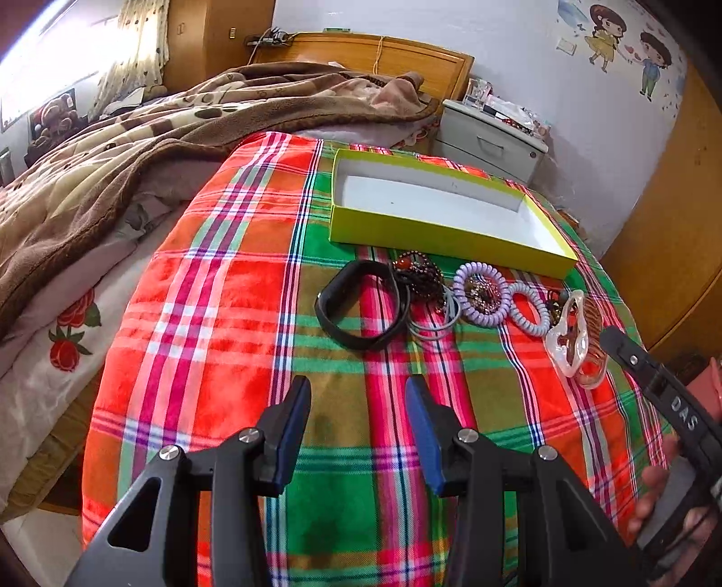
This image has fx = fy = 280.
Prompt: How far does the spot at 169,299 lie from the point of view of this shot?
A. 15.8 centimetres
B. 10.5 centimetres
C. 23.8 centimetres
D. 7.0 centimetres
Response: A.

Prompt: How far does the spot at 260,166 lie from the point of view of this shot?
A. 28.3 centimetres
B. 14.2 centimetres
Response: A.

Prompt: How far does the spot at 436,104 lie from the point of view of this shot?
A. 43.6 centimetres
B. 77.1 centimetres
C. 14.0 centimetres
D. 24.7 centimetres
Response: B.

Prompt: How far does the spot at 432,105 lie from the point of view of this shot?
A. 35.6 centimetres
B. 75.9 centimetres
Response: B.

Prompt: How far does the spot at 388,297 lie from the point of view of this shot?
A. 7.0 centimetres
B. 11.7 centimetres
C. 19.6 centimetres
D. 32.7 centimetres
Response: C.

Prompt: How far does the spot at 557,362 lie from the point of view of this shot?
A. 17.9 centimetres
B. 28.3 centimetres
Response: A.

